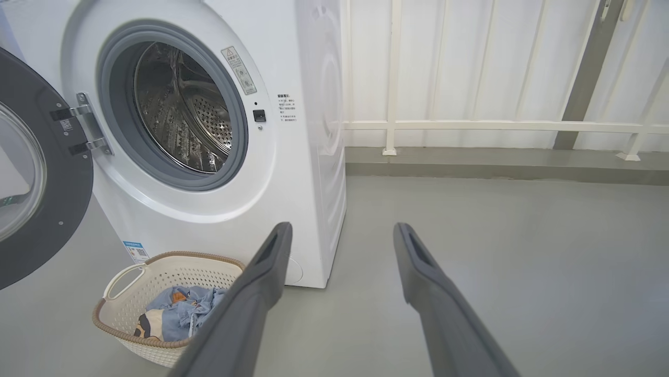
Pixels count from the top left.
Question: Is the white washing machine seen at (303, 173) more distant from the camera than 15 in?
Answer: yes

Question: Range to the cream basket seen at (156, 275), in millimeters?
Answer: 636 mm

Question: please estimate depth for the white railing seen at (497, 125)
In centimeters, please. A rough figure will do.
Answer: 118 cm

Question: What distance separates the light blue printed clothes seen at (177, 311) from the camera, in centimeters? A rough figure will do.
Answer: 52 cm

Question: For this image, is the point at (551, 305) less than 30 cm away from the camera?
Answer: no

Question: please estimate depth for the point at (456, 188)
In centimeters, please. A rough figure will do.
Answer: 113 cm

